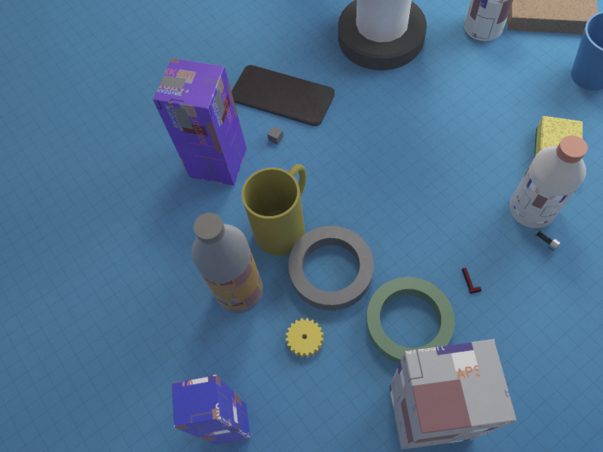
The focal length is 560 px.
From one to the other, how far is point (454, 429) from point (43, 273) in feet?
1.917

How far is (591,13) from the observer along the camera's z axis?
2.921 feet

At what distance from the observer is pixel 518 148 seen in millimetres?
823

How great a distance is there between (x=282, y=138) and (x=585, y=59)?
18.04 inches

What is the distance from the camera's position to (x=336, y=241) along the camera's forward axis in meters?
0.761

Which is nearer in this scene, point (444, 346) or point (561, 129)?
point (444, 346)

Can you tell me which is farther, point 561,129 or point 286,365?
point 561,129

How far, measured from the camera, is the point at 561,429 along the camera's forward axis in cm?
65.4

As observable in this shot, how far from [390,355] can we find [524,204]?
267 mm

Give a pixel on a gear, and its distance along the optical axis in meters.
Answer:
(306, 343), 0.702 meters

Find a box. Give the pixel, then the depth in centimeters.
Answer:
[202,120], 68.6 centimeters

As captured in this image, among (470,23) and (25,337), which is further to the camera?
(470,23)

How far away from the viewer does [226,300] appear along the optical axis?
69.5cm

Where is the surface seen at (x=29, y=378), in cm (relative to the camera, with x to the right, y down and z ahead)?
(-35.0, 19.6, 71.9)

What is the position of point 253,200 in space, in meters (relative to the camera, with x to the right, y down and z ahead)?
(-0.063, -0.033, 0.738)

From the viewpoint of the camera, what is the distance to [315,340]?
703 millimetres

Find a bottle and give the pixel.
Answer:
(226,264)

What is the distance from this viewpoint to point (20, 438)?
2.255ft

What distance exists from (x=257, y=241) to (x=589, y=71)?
54.8cm

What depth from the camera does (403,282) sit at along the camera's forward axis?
0.719m
